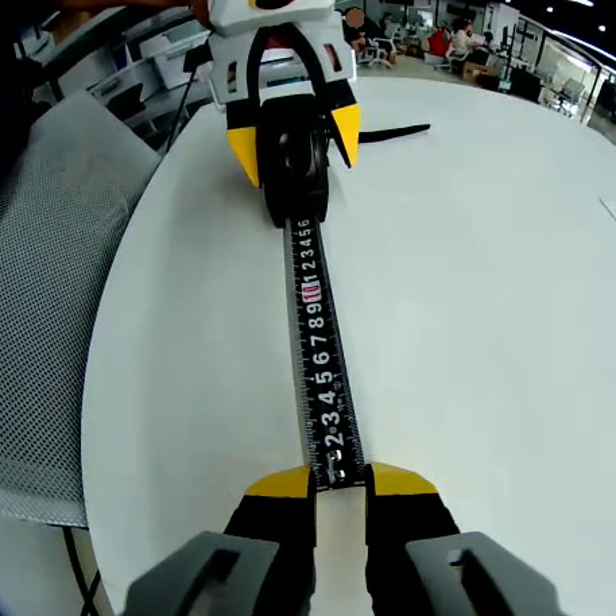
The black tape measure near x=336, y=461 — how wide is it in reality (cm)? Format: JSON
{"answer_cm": 2.5}
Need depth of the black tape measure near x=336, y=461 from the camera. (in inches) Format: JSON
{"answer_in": 4.5}
